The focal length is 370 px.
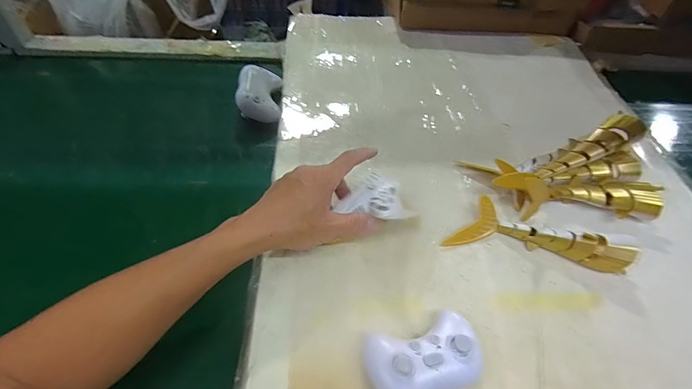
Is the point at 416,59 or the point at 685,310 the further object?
the point at 416,59

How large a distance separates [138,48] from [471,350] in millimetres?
778

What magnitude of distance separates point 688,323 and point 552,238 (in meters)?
0.162

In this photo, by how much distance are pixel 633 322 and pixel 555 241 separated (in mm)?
115

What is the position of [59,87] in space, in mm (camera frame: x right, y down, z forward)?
(-561, -209, 729)

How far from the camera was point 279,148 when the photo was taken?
55.9cm

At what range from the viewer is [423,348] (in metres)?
0.348

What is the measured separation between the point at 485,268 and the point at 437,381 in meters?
0.162

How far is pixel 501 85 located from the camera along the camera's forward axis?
67.3 cm

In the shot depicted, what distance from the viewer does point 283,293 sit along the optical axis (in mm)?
416

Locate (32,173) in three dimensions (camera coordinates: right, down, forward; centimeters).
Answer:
(-62.8, -4.1, 74.6)

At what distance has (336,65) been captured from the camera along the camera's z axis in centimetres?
69.6

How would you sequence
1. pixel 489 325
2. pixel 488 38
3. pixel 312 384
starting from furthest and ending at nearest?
1. pixel 488 38
2. pixel 489 325
3. pixel 312 384

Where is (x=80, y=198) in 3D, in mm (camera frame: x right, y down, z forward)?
(-617, 9, 865)

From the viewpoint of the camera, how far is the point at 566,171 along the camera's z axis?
502mm

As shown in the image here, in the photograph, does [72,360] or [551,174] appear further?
[551,174]

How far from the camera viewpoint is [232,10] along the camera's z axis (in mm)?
1355

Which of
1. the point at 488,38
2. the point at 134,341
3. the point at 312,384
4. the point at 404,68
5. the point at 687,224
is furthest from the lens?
the point at 488,38

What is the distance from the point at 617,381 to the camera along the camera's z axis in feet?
1.231

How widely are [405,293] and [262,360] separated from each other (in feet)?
0.549

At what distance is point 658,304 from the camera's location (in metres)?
0.427

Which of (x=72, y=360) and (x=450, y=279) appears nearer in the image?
(x=72, y=360)

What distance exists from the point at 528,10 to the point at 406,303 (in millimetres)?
693
